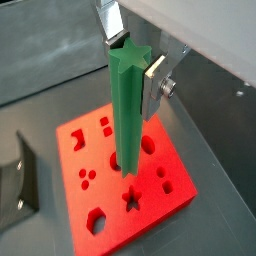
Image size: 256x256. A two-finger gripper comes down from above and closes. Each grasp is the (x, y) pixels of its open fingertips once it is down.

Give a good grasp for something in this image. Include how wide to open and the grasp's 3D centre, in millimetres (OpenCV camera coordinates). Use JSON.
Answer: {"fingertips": [[19, 174], [40, 172]], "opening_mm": 47, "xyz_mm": [-211, 75, 342]}

